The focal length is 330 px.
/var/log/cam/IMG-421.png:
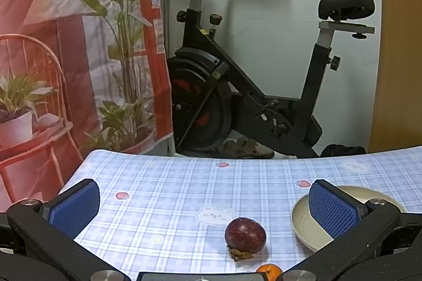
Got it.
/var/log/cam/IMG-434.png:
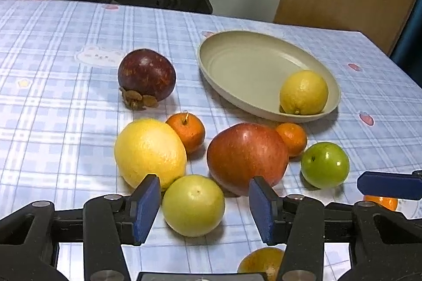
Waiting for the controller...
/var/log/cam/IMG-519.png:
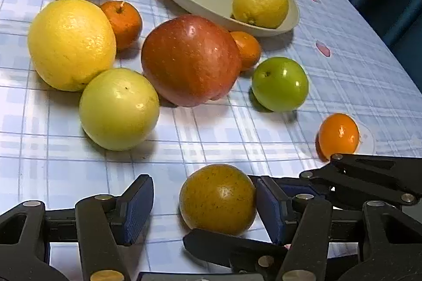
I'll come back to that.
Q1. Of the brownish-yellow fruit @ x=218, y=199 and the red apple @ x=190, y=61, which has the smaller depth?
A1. The brownish-yellow fruit

